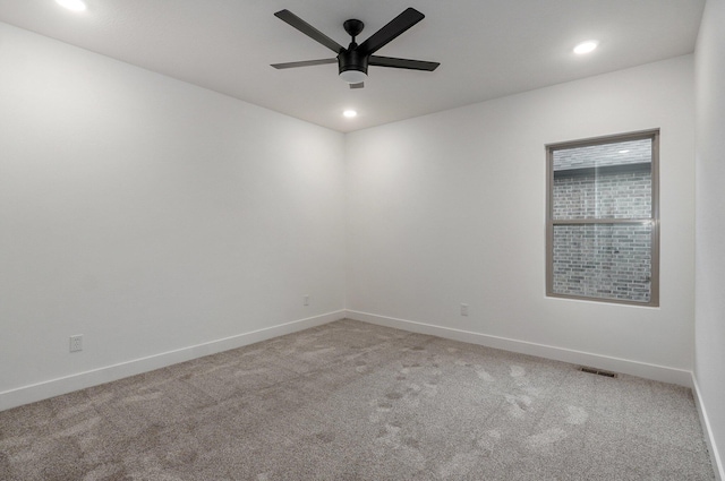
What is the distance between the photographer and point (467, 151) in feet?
13.8

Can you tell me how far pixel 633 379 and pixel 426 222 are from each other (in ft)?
8.30

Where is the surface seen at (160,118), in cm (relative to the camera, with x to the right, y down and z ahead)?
(-189, -114, 338)

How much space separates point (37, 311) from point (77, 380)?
63 centimetres

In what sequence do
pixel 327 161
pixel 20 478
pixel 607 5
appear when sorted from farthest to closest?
pixel 327 161 > pixel 607 5 > pixel 20 478

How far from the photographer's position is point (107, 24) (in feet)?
8.43

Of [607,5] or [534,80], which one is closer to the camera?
[607,5]

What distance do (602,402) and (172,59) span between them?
14.4 ft

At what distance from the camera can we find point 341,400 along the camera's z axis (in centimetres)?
273

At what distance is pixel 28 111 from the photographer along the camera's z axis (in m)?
2.69

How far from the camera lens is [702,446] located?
213 centimetres

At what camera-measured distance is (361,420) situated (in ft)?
7.97

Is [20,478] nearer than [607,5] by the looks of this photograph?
Yes

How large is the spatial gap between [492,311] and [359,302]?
193 centimetres

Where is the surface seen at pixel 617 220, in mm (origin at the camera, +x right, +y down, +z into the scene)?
(2384, -190, 3385)

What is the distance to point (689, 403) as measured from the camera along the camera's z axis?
266cm

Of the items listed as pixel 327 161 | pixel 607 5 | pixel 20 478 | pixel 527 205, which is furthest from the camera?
pixel 327 161

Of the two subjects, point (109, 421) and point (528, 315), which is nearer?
point (109, 421)

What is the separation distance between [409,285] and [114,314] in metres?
3.17

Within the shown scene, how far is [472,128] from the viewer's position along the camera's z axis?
4141 millimetres

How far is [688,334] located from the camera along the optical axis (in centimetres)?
299

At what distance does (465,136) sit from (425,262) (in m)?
1.57

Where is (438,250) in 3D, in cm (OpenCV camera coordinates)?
(94, 12, 445)
